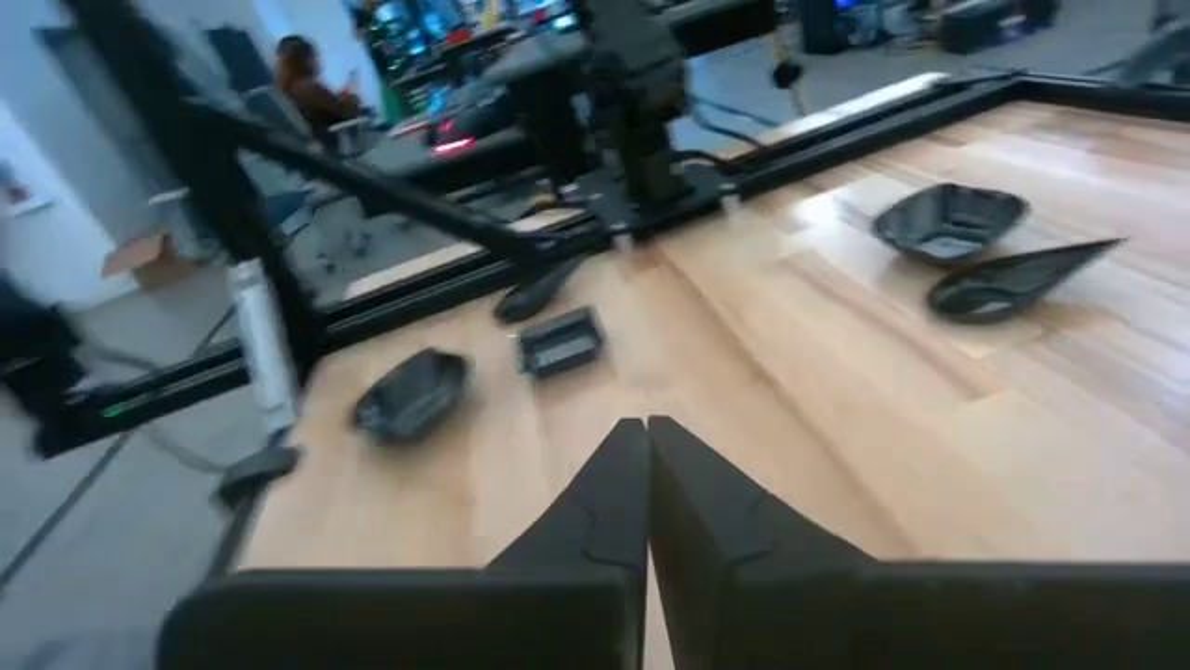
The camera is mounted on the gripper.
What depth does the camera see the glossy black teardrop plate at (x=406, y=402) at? 16.2in
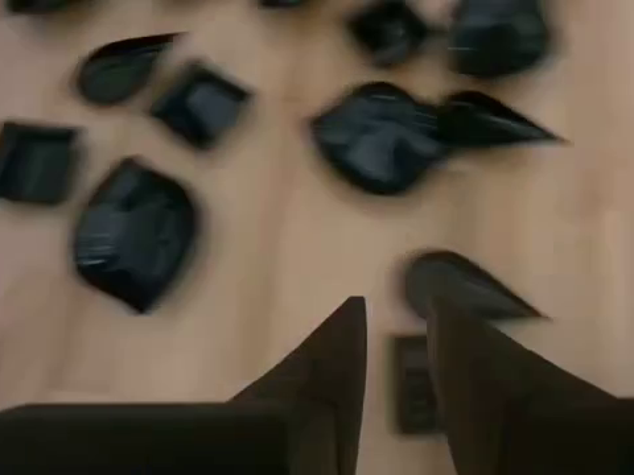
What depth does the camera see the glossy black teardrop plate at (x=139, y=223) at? 10.9in
